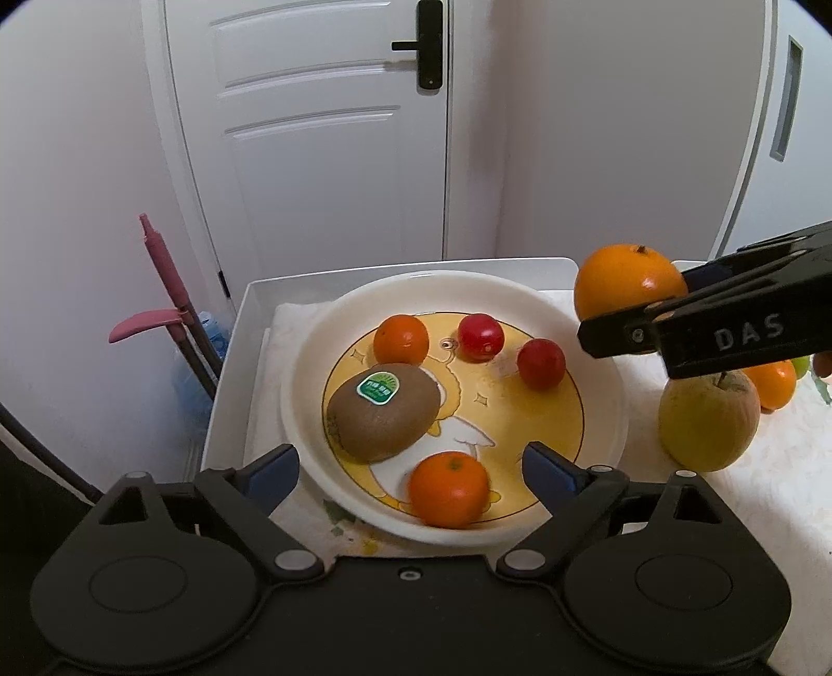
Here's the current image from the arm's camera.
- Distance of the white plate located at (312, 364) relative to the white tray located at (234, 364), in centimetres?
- 4.9 cm
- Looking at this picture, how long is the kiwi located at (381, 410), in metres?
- 0.065 m
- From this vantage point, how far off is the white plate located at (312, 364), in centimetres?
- 23.4 cm
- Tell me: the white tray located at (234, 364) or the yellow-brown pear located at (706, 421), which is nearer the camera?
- The yellow-brown pear
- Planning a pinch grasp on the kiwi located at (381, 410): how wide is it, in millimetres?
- 45 mm
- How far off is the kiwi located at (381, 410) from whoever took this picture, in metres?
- 0.187 m
